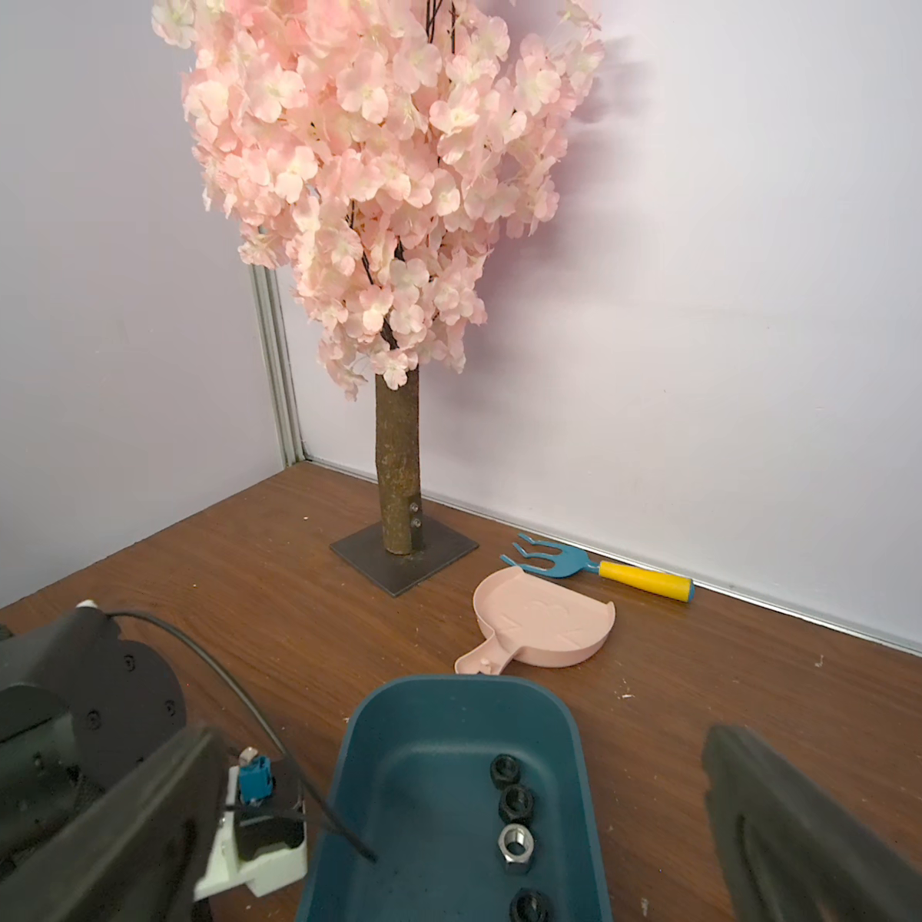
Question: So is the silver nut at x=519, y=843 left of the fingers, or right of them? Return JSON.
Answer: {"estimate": "right"}

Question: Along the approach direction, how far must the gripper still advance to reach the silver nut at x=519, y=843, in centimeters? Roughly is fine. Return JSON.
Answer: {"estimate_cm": 15}

